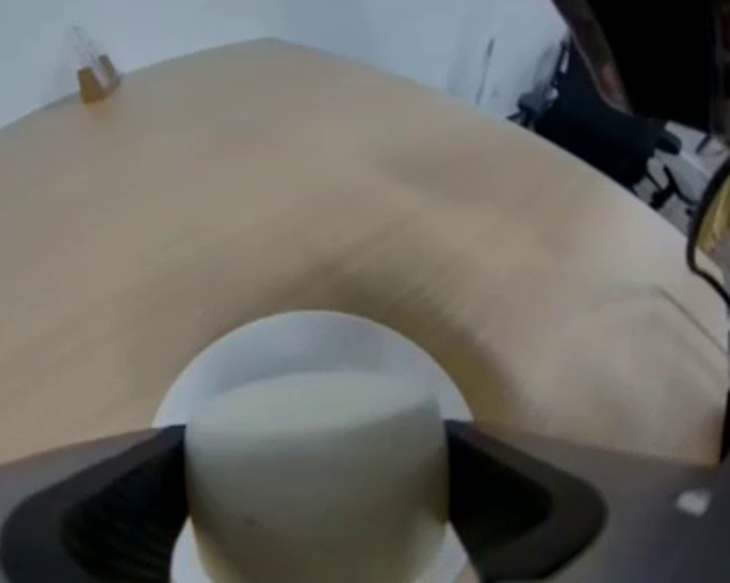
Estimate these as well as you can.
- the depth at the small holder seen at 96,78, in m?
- approximately 0.311 m
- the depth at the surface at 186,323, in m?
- approximately 0.161 m
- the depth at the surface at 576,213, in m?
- approximately 0.292 m
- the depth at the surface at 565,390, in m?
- approximately 0.179 m
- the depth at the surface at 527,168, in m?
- approximately 0.326 m
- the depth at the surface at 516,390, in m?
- approximately 0.175 m
